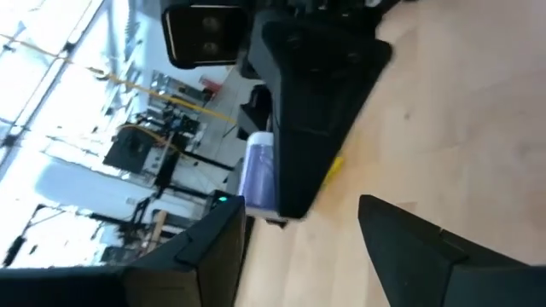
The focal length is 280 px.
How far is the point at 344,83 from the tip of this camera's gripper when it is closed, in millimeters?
54

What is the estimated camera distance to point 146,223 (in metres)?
2.925

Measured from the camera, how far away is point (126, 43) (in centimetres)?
394.8

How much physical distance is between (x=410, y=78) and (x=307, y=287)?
267 millimetres

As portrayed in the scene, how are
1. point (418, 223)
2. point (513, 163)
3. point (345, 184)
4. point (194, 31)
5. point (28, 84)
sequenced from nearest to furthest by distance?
point (418, 223), point (194, 31), point (513, 163), point (345, 184), point (28, 84)

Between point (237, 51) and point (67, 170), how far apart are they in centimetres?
400.3

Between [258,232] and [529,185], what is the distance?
40.2 cm

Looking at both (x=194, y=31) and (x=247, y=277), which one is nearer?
(x=194, y=31)

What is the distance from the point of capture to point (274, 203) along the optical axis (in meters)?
0.112

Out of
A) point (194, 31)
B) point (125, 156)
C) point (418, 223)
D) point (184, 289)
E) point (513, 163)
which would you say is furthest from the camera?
point (125, 156)

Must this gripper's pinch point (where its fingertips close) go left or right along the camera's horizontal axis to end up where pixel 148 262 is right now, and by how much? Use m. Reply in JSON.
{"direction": "left", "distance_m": 0.037}

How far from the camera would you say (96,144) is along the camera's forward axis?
3.521 meters

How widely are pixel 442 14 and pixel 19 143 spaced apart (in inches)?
167.64

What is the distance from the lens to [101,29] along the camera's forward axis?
375.8 centimetres

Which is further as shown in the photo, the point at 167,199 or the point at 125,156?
the point at 167,199

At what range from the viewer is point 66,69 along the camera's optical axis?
3487 mm

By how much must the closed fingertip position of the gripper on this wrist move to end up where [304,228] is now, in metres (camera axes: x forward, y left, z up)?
(0.269, -0.029, -0.079)

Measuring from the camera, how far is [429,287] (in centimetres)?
6.5

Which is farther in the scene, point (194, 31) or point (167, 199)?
point (167, 199)

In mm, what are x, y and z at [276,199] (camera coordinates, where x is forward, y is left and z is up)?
(110, -1, -17)

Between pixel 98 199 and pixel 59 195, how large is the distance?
16.06 inches

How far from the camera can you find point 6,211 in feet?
9.862

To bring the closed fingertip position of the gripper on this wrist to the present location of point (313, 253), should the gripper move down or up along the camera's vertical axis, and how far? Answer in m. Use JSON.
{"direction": "down", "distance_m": 0.101}

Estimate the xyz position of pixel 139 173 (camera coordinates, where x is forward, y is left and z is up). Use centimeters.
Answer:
(296.3, 146.2, -18.4)

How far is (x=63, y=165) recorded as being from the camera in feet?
10.819

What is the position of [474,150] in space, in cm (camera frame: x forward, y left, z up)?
(21.0, -15.3, 0.5)

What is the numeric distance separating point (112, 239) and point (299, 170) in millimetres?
3866
